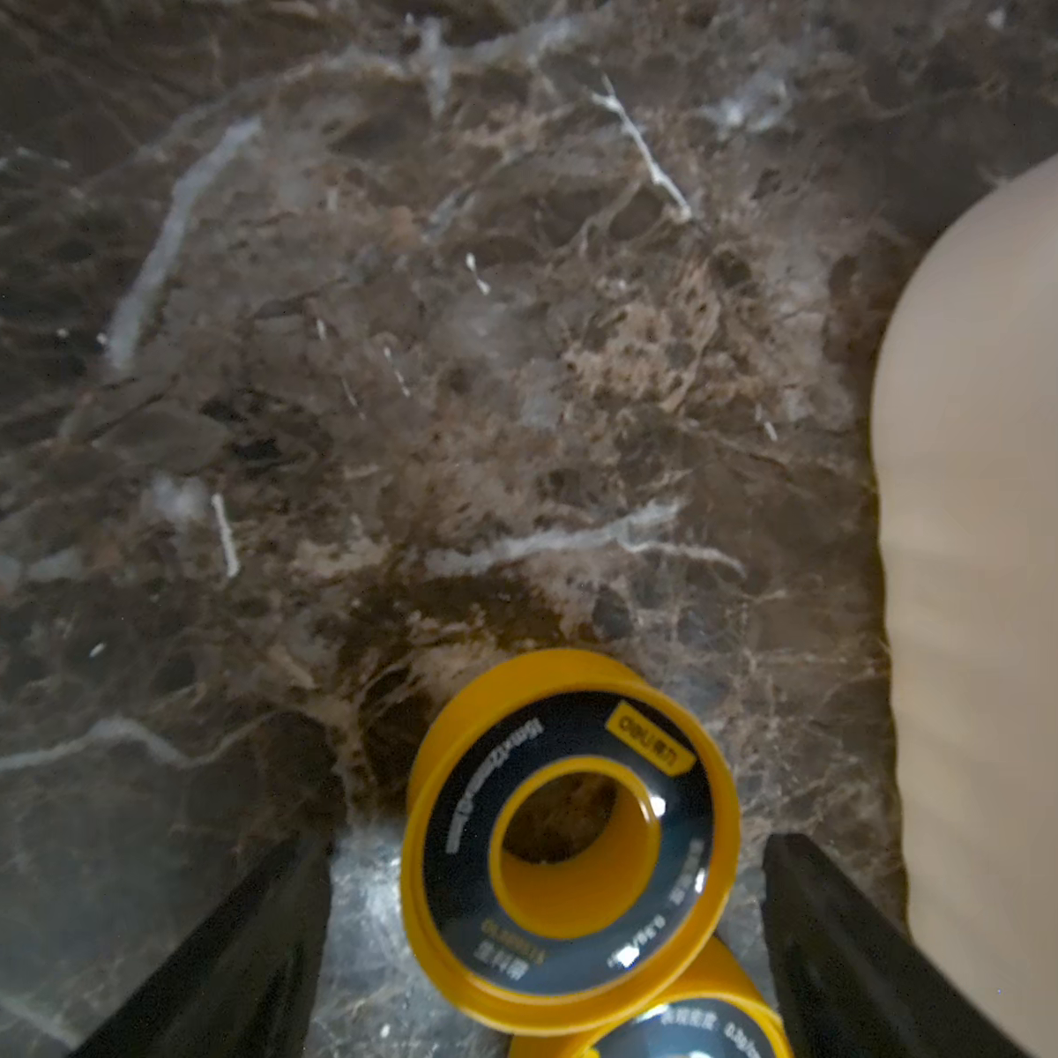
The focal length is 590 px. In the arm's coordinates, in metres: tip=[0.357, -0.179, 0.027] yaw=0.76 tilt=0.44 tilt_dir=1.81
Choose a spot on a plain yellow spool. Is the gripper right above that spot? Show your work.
Plain yellow spool: at (550, 945)
Going straight down, the gripper lands at: (521, 809)
Gap right in the image: about 0.002 m
Gap up in the image: about -0.014 m
Image right, in the arm's axes = (cos(yaw), sin(yaw)) = (cos(0.76), sin(0.76)) = (0.725, 0.689)
Image up, in the arm's axes = (-sin(yaw), cos(yaw)) = (-0.689, 0.725)
Move = gap right * image right + gap up * image up = 0.002 * (0.725, 0.689) + (-0.014) * (-0.689, 0.725) = (0.011, -0.009) m
Goal = tip + move = (0.357, -0.179) + (0.011, -0.009) = (0.368, -0.188) m
Length of the move = sqrt(0.011^2 + (-0.009)^2) = 0.014 m
Lined up (within 0.02 m)? 0.014 < 0.02, so yes
